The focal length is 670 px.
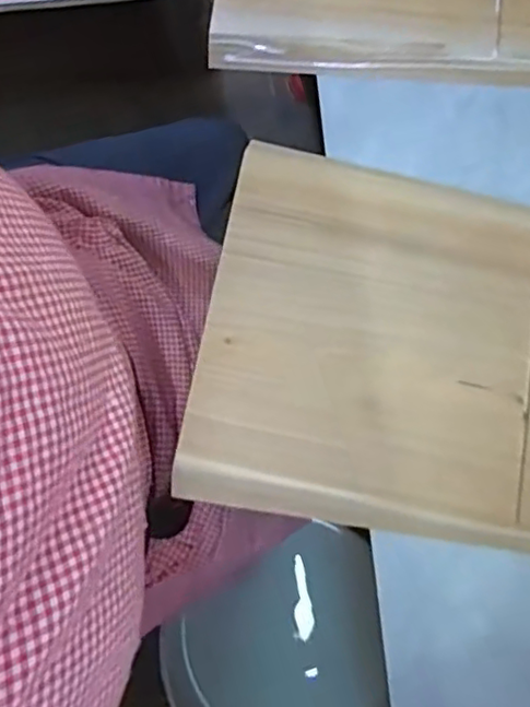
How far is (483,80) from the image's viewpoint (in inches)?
17.68

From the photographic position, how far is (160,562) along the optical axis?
1.645ft

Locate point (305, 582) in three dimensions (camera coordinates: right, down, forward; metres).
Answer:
(0.064, 0.349, 1.135)

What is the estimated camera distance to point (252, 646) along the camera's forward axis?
42.61 inches

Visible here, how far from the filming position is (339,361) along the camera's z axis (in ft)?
1.366

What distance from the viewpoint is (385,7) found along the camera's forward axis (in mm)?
448

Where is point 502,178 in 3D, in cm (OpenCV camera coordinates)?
(16.5, -12.3, 45.0)

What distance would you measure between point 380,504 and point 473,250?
16.6cm

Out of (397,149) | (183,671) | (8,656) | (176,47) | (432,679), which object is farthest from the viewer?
(176,47)

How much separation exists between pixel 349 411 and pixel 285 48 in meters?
0.255

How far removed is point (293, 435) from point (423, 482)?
80mm

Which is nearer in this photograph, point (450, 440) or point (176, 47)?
point (450, 440)

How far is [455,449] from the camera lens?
413mm

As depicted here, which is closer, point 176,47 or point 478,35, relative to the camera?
point 478,35

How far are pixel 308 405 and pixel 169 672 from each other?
17.69 inches

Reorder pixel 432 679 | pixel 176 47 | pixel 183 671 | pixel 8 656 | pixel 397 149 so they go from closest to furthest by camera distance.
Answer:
pixel 8 656
pixel 432 679
pixel 397 149
pixel 183 671
pixel 176 47

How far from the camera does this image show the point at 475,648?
0.413 meters

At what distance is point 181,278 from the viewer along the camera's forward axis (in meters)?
0.531

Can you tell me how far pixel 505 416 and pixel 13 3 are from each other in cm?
74.3

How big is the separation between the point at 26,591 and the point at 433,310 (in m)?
0.285

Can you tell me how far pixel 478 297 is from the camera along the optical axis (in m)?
0.421

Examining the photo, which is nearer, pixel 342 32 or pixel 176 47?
pixel 342 32

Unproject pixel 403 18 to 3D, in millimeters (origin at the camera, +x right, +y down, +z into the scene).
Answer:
(100, -242, 448)
